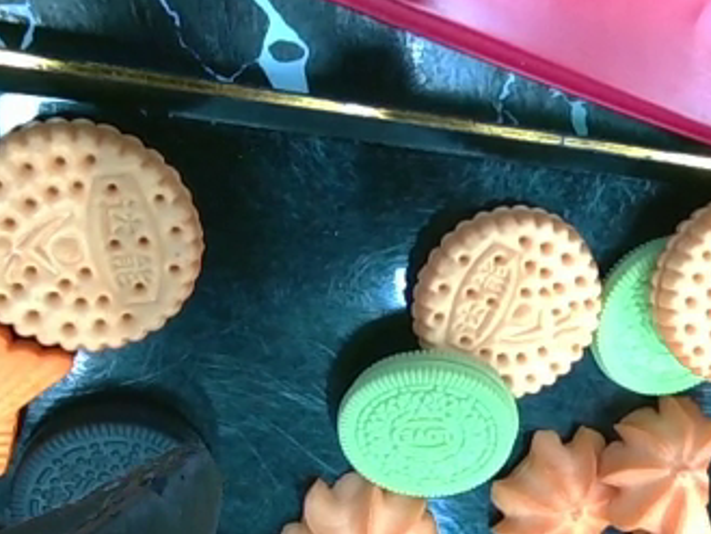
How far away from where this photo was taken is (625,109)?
0.19 m

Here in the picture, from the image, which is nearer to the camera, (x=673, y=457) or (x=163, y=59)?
(x=163, y=59)

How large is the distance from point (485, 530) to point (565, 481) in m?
0.03

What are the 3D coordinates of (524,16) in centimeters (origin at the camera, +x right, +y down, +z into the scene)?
(3.8, -5.6, 19.1)

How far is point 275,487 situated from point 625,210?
11.4 centimetres

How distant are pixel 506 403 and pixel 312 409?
0.05m

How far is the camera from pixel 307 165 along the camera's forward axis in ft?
0.63

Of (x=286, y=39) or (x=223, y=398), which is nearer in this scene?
(x=286, y=39)

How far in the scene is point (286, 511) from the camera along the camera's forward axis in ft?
0.72

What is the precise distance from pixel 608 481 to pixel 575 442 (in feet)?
0.04

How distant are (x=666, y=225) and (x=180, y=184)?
118 mm

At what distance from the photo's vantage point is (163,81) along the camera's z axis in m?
0.17

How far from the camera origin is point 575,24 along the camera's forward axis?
0.19 meters

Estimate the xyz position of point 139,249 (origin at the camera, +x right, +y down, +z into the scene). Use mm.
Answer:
(-44, -3, 182)

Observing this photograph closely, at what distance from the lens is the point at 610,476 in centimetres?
21.3

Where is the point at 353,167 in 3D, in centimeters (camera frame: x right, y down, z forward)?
(0.0, -2.2, 19.5)

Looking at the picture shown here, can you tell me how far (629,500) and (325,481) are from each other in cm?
8.1

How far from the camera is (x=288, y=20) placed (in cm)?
18.7

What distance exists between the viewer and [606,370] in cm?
21.3

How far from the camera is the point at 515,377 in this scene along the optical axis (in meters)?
0.20

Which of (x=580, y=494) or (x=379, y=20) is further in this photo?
(x=580, y=494)
